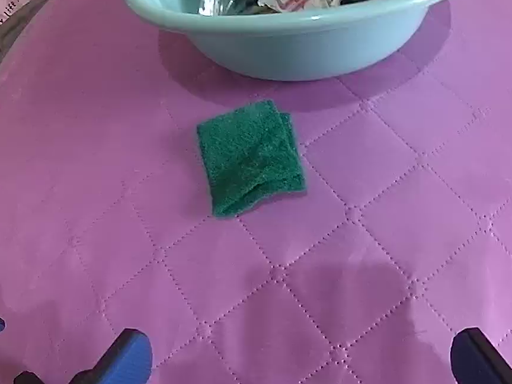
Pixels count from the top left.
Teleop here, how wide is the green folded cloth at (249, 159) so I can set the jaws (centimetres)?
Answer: 6.5 centimetres
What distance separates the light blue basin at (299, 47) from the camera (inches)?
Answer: 7.9 inches
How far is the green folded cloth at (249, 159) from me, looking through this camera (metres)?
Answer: 0.238 metres
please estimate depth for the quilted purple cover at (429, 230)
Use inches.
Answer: 8.5 inches
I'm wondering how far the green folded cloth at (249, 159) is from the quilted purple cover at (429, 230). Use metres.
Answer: 0.125 metres
